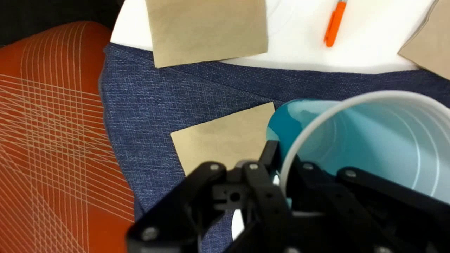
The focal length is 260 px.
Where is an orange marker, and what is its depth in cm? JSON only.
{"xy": [336, 16], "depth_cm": 37.5}
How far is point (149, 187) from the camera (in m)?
0.417
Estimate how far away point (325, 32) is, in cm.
38.6
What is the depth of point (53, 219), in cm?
71.5
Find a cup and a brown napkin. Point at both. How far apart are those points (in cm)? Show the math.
Cup: pixel (378, 132), depth ~ 19.9 cm
Brown napkin: pixel (205, 31), depth ~ 36.7 cm
Offset in the image plane ~ 20.4 cm
Depth offset = 36.7 - 19.9 = 16.8 cm
Straight-line distance = sqrt(offset in the image plane**2 + depth offset**2) = sqrt(20.4**2 + 16.8**2) = 26.4 cm
